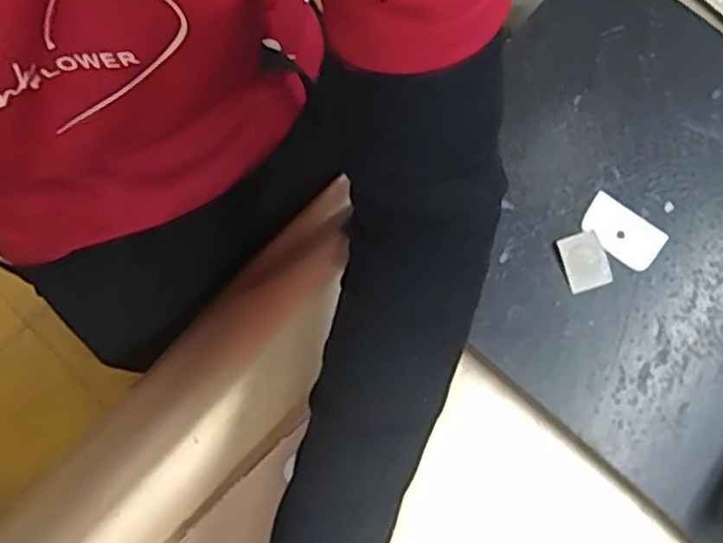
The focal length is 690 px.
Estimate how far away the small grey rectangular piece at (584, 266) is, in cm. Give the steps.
Edges: (575, 233), (593, 289)
Actual span ≈ 3.8 cm
Span in pixels = √((593 - 575)² + (289 - 233)²) = 59 px
Depth = focal length × actual span / span in pixels = 690 × 3.8 / 59 = 44.4 cm
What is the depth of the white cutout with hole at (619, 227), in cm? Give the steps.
Edges: (586, 209), (656, 257)
Actual span ≈ 5.6 cm
Span in pixels = √((656 - 586)² + (257 - 209)²) = 85 px
Depth = focal length × actual span / span in pixels = 690 × 5.6 / 85 = 45.5 cm
